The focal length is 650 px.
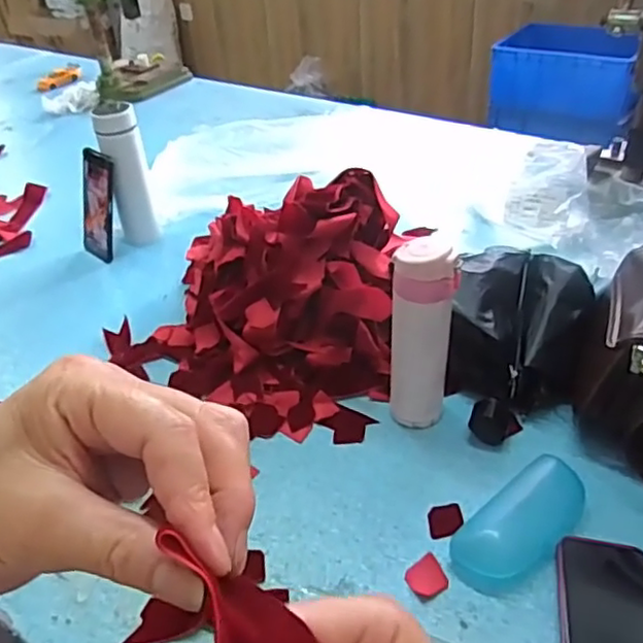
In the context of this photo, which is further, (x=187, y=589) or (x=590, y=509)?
(x=590, y=509)

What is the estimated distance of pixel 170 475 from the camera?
20.5cm

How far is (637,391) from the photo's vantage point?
2.045 feet

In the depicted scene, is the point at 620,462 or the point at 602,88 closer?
the point at 620,462

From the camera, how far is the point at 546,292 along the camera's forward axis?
2.448 feet

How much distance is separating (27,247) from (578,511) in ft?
3.120

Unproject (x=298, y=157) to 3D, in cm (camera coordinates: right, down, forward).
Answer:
(-4.5, -32.2, 127.8)

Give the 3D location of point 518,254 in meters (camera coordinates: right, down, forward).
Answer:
(0.243, -0.083, 0.805)

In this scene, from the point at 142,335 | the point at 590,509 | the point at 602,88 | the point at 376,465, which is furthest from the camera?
the point at 602,88

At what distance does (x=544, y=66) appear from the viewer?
2.575 metres

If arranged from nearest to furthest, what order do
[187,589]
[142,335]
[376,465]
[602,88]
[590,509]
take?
[187,589]
[590,509]
[376,465]
[142,335]
[602,88]

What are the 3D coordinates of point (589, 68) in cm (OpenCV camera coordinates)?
(101.2, -95.3, 246.0)

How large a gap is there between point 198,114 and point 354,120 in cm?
45.7

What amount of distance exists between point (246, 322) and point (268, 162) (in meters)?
0.593

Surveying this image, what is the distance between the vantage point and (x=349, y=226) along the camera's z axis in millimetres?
760

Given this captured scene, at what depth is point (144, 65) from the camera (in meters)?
1.769

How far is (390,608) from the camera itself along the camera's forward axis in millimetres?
247

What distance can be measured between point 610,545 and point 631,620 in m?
0.073

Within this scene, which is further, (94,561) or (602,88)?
(602,88)

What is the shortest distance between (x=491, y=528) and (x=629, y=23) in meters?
0.820

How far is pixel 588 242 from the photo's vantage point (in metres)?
0.833

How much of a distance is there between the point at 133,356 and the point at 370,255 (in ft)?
1.106

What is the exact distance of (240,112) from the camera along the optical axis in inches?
63.23
